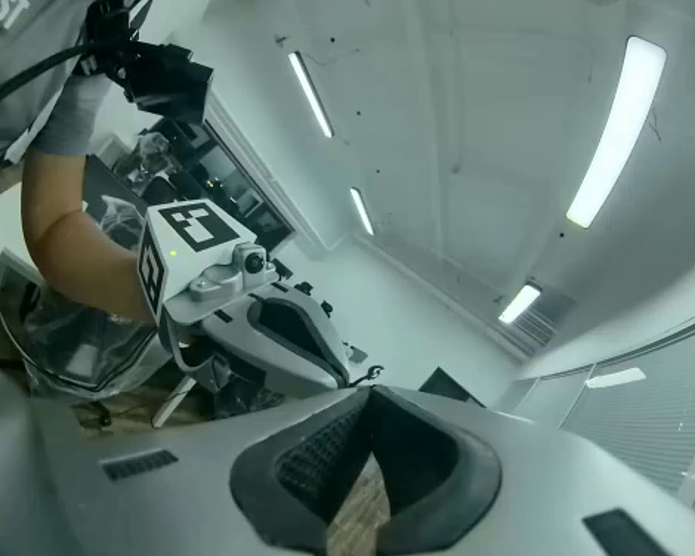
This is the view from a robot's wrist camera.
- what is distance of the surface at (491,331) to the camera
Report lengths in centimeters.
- about 364.8 cm
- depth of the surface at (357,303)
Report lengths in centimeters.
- about 538.7 cm
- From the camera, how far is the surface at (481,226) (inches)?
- about 125.2 in
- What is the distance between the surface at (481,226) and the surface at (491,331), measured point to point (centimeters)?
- about 201.8 cm
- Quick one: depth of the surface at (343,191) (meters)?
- about 5.272 m
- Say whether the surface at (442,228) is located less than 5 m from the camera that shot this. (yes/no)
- yes
